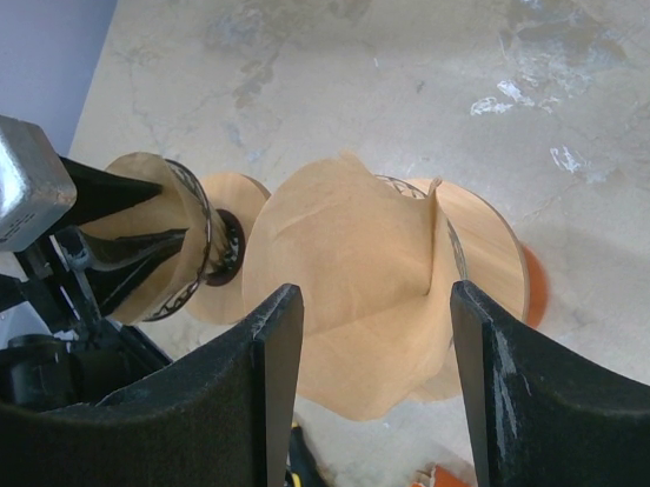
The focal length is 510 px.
Prompt: Can you tell me which is farther away, point (249, 112) or point (550, 385)?
Response: point (249, 112)

Prompt: I need to know: is point (504, 144) over 69 cm from the camera?
Response: no

Prompt: Could you estimate how far point (532, 11) is from the camera?
Response: 38.1 cm

Prompt: What's the 3D distance point (550, 385) to point (532, 11)?
Response: 39.2 cm

Prompt: closer to camera: point (612, 97) or point (267, 348)?
Response: point (267, 348)

Prompt: Compute the norm of the vector from point (246, 438) to point (249, 112).
Response: 49.2 cm

Prompt: Find out if point (246, 438) is farther than 7 cm from the camera
Response: yes

